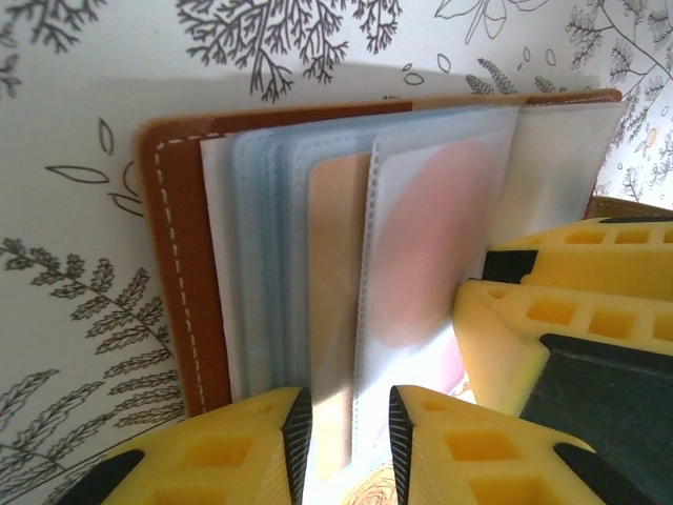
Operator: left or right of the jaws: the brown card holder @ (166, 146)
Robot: Easy: left.
